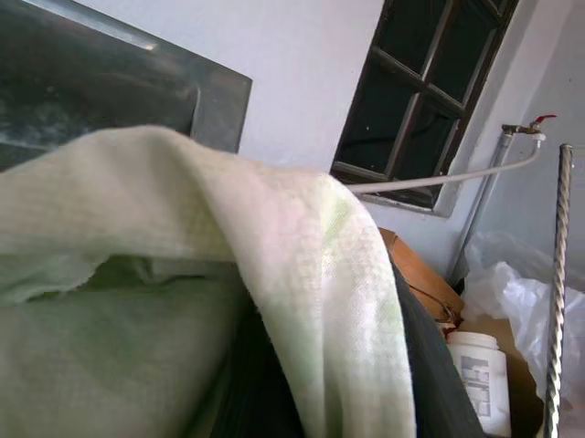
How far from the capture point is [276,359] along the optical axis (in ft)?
0.197

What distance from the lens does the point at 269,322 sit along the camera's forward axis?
0.057 m

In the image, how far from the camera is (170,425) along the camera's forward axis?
0.071 meters

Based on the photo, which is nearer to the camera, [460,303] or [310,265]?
[310,265]

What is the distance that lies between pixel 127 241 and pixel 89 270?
0.59 inches

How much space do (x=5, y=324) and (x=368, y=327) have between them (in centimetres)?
6.9

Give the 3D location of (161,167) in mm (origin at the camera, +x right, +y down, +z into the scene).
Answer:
(-22, -8, 62)

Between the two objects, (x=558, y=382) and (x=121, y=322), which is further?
(x=558, y=382)

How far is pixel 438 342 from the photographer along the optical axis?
0.062 m

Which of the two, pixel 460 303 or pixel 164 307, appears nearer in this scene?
pixel 164 307

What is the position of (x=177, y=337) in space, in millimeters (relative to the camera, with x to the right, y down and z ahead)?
(-22, 23, 68)

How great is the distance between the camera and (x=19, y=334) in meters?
0.070

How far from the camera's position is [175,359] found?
6.8cm

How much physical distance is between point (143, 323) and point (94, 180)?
3.0 centimetres

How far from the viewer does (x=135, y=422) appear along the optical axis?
0.232ft

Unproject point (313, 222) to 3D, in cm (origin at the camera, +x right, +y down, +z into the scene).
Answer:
(0.3, 0.1, 6.1)

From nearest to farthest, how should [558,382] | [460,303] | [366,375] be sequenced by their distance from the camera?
[366,375], [558,382], [460,303]

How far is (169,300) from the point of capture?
0.073 m

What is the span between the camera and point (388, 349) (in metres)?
0.061

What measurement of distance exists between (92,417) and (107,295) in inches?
0.89

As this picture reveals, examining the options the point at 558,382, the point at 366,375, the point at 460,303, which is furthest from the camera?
the point at 460,303

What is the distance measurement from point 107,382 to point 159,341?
1.3cm
